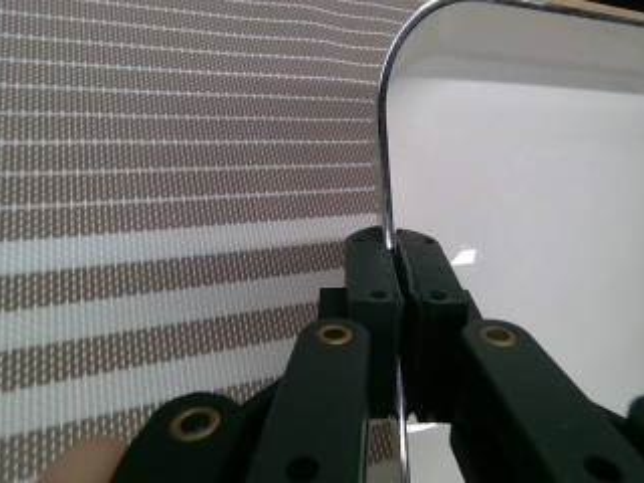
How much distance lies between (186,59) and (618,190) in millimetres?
182

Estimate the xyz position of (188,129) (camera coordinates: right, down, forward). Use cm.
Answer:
(-5.3, -4.5, 17.9)

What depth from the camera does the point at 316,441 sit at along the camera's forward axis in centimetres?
5.1

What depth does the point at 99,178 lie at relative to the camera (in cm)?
15.8

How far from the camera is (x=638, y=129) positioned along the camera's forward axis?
0.152m

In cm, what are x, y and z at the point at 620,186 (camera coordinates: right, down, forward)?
(10.4, -1.9, 14.4)

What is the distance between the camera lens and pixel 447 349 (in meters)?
0.075

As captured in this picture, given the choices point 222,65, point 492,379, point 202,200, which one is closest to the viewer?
point 492,379

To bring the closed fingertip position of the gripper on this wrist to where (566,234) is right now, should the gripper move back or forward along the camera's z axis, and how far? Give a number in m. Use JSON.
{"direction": "forward", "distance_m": 0.020}

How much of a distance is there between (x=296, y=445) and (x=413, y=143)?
91 millimetres

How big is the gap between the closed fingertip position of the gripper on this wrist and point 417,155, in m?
0.034

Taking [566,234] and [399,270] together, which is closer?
[399,270]

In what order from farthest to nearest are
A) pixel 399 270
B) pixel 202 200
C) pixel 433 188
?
pixel 202 200
pixel 433 188
pixel 399 270

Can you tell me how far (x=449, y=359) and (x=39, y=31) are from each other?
0.200m

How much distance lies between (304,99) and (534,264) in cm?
13.0

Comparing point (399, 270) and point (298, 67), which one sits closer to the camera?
point (399, 270)

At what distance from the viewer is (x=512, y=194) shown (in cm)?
12.9

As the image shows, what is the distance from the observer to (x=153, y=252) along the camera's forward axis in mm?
152

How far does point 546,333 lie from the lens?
0.123 metres

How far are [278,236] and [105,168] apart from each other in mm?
66

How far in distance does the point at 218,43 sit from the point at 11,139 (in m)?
0.097

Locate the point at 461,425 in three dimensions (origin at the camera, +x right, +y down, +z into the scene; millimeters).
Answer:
(24, 31, 72)

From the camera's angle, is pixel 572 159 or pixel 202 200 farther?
pixel 202 200

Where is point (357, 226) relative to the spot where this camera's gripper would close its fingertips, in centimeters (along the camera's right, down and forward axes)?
(-0.2, -1.4, 6.8)

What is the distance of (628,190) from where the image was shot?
14.5 cm

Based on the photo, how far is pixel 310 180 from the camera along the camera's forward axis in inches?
7.28

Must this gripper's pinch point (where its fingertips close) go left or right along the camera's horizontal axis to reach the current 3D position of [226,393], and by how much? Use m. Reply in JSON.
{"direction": "left", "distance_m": 0.046}
